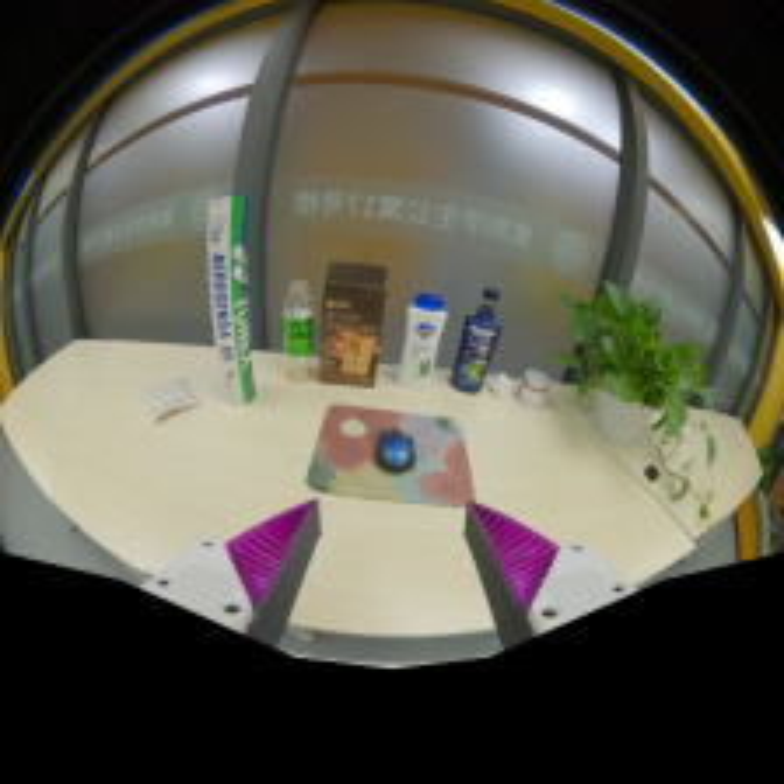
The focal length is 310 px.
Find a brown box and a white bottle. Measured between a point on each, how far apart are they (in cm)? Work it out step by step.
Brown box: at (355, 295), depth ≈ 53.7 cm
White bottle: at (425, 320), depth ≈ 58.1 cm
Offset in the image plane ≈ 13.6 cm
Depth offset = 58.1 - 53.7 = 4.4 cm
Total distance = sqrt(offset in the image plane^2 + depth offset^2) = sqrt(13.6^2 + 4.4^2) = 14.3 cm
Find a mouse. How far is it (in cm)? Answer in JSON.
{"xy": [397, 453], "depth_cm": 46.1}
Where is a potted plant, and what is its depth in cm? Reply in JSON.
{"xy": [624, 355], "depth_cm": 50.1}
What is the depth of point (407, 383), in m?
0.661
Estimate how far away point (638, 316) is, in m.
0.470
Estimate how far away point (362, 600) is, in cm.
29.2
